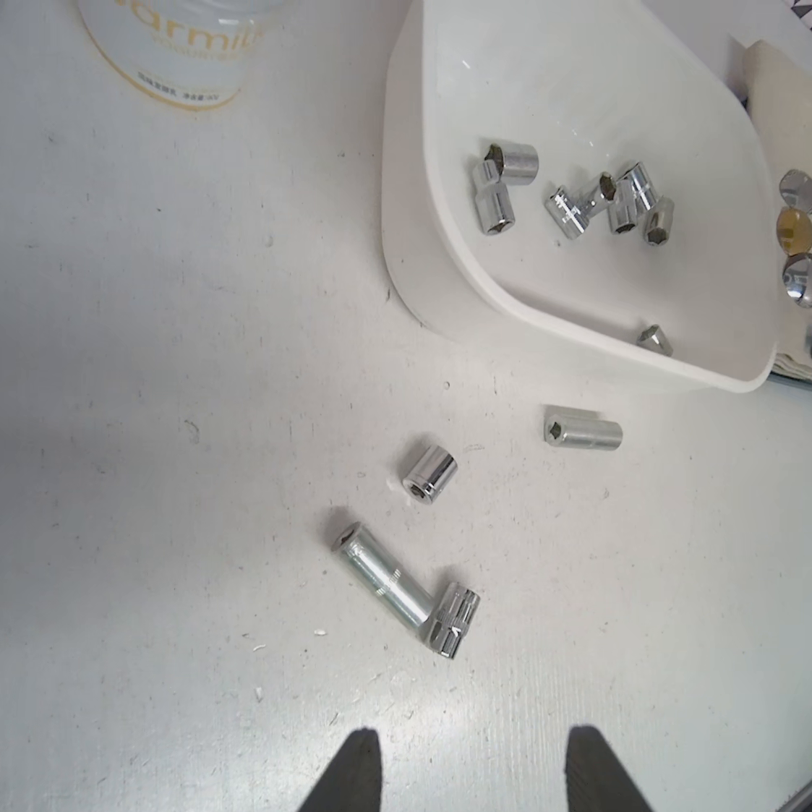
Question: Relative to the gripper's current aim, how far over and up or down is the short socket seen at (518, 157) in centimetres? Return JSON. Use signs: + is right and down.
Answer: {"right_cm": 4.3, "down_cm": -10.5}

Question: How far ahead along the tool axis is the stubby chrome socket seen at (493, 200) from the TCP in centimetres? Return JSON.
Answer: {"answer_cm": 22.8}

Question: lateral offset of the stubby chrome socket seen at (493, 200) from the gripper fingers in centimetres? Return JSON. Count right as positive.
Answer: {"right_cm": 2.9}

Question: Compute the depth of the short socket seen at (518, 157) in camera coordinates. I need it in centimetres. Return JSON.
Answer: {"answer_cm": 26.9}

